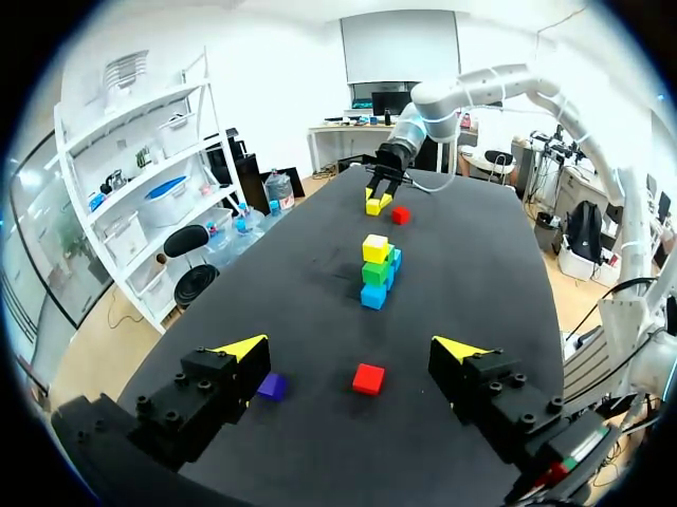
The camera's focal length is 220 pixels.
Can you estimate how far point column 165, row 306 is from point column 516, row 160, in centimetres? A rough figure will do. 394 centimetres
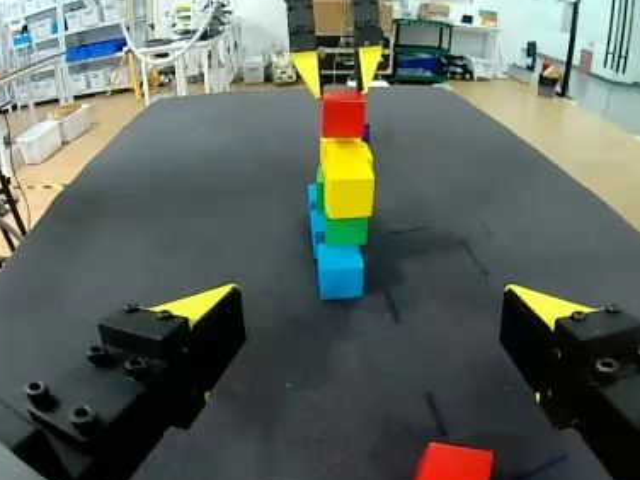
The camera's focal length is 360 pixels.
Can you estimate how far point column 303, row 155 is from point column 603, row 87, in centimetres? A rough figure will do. 412 centimetres
